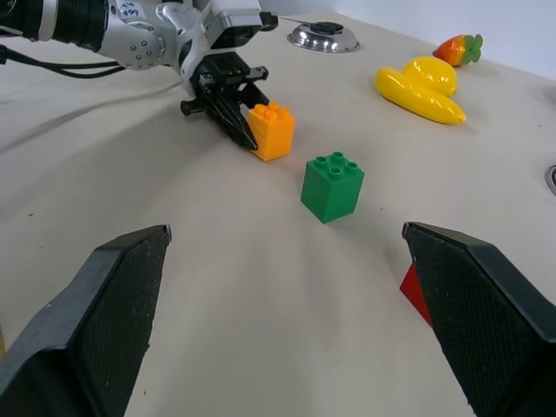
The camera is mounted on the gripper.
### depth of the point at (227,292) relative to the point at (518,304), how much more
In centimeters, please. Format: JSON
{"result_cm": 14.5}

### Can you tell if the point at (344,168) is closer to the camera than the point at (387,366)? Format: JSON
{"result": false}

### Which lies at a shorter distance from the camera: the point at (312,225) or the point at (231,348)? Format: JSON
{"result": "point at (231,348)"}

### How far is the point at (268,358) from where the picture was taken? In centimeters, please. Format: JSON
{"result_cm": 17.6}

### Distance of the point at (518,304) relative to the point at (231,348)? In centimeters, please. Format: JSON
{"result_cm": 14.7}

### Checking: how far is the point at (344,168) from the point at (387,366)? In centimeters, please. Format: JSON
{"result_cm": 13.3}

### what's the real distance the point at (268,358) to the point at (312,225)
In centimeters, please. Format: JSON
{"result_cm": 10.9}

